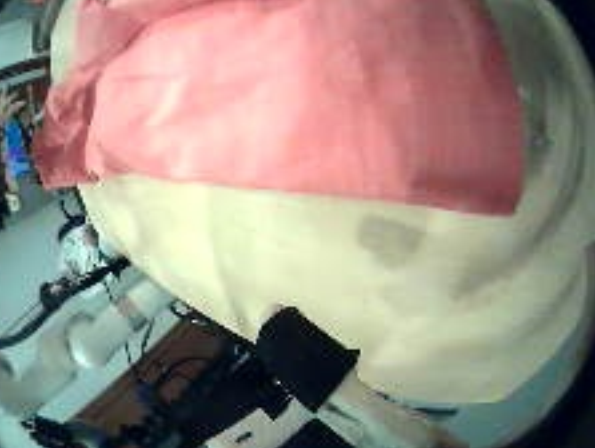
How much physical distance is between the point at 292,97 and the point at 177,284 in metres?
0.38

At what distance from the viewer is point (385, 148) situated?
0.10 meters

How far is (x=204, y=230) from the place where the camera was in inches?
8.37

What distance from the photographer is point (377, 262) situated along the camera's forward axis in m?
0.15

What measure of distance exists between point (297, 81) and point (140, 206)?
0.30 meters

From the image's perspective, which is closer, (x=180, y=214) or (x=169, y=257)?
(x=180, y=214)

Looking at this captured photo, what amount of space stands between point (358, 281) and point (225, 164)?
0.14 m

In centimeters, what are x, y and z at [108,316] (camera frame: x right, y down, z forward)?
(-41.1, 22.8, 30.3)

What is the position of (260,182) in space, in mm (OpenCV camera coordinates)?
(-26, -29, 138)

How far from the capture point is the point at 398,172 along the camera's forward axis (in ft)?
0.34

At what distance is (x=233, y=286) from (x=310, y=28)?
10.48 inches

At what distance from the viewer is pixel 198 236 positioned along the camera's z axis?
22.2 centimetres

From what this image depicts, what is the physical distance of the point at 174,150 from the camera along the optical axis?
0.489 feet

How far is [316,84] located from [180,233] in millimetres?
239

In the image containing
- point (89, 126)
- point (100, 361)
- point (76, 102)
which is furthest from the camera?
point (100, 361)

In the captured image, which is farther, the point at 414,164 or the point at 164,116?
the point at 164,116

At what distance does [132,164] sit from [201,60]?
149 mm

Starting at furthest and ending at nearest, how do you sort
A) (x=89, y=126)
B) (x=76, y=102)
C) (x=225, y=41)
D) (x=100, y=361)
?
(x=100, y=361)
(x=89, y=126)
(x=76, y=102)
(x=225, y=41)

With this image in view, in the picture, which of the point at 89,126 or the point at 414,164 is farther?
the point at 89,126

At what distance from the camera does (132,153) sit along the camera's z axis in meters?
0.16

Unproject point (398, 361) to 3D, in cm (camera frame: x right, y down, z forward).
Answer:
(12.4, 15.7, 20.0)

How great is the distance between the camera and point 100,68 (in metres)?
0.11

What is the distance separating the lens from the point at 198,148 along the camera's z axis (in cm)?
14.1
